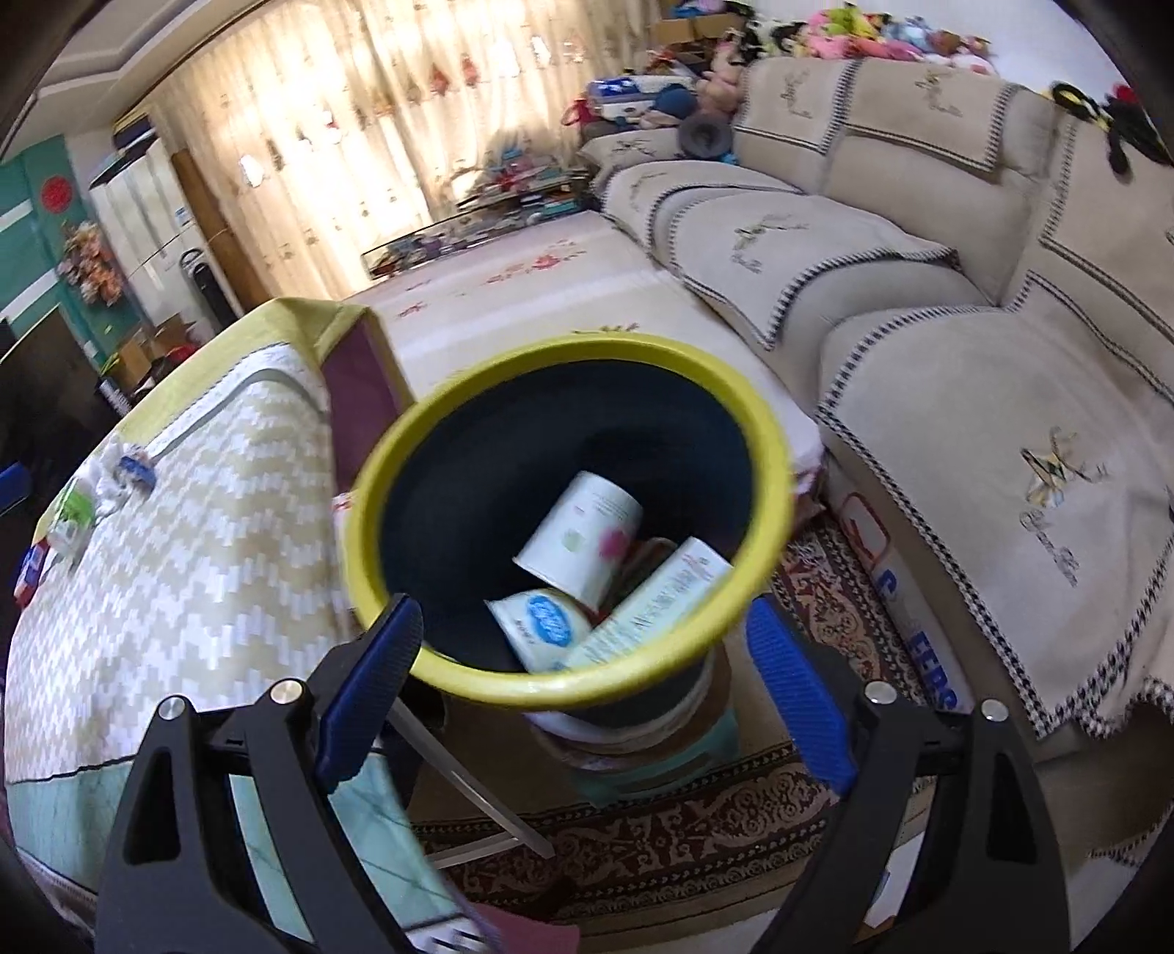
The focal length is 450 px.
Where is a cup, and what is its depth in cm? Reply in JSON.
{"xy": [577, 548], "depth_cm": 31.4}
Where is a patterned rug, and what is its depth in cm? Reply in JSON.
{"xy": [715, 853], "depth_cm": 53.4}
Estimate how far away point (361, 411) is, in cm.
56.6
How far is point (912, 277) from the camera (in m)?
0.653
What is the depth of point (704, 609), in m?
0.156
